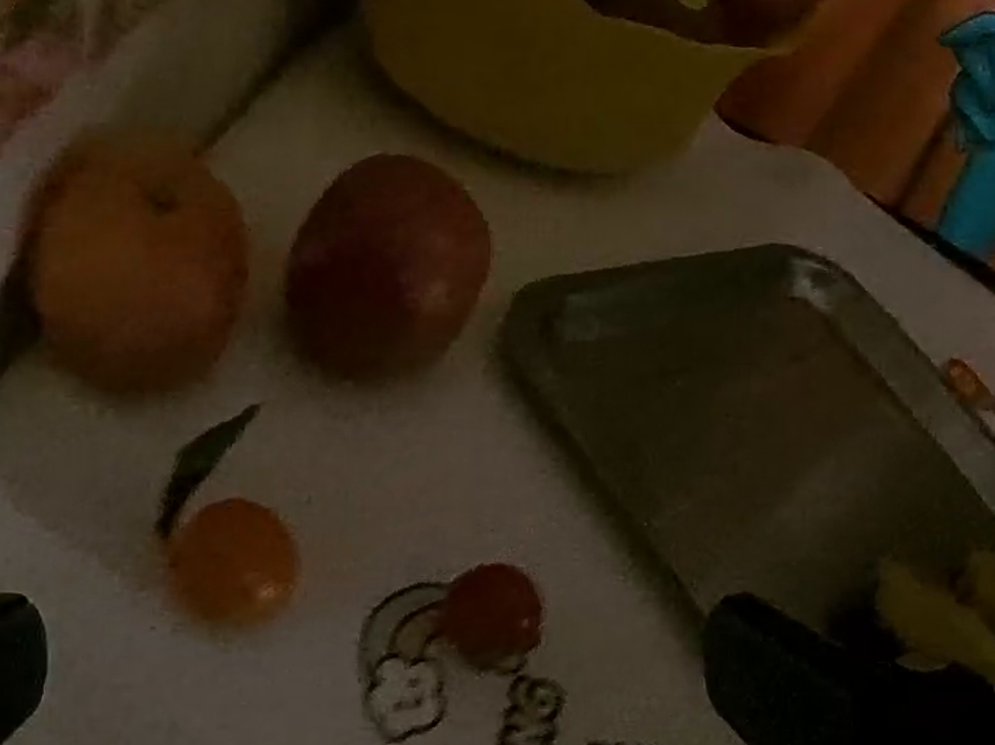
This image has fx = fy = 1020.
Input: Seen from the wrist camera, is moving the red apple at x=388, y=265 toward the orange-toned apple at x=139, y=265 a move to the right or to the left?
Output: left
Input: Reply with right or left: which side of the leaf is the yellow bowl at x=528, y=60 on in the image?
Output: right
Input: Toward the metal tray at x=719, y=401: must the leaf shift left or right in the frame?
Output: right
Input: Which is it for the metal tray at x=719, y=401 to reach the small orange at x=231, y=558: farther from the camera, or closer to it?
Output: closer
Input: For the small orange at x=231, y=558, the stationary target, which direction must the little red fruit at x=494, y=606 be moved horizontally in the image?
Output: left
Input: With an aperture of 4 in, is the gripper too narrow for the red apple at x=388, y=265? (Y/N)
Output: N
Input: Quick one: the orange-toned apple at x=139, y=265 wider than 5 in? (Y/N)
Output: N
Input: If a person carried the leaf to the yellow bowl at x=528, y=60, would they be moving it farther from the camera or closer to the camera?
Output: farther
